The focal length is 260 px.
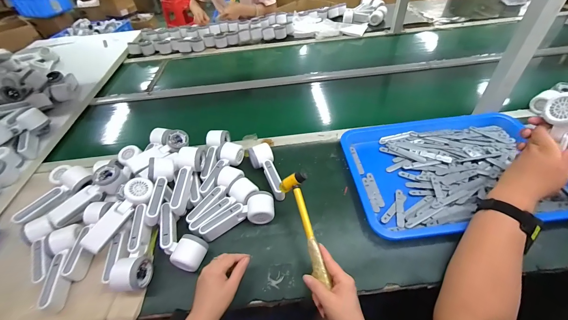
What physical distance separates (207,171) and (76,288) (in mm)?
350

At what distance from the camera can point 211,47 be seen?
1285mm

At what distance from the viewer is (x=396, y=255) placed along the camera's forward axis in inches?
19.81

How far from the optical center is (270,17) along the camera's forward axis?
1.415 m

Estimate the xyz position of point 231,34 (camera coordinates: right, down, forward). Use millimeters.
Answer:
(-265, -633, 1293)

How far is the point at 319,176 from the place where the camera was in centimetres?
66.7

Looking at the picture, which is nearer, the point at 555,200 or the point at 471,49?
the point at 555,200

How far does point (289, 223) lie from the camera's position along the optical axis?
568 millimetres

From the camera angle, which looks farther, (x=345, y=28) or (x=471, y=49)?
(x=471, y=49)

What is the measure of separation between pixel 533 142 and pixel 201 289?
655 millimetres

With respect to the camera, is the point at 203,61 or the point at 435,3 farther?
the point at 435,3

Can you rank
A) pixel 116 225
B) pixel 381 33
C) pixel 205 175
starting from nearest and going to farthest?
pixel 116 225, pixel 205 175, pixel 381 33

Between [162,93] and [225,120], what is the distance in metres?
0.402

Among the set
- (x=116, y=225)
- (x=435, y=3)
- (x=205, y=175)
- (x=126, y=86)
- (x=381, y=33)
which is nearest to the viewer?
(x=116, y=225)

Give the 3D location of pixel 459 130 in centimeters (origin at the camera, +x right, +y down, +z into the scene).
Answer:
(48.3, -8.1, 70.5)

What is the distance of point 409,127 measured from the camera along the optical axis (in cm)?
73.1

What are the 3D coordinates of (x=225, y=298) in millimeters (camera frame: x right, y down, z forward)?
(-97, 229, 425)

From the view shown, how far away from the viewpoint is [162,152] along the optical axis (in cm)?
70.8

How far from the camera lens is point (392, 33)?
1.246 metres

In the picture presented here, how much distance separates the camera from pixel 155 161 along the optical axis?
60.1cm

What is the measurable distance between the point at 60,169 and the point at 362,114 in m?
1.600

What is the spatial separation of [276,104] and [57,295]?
124.4 cm

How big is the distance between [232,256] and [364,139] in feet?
1.524
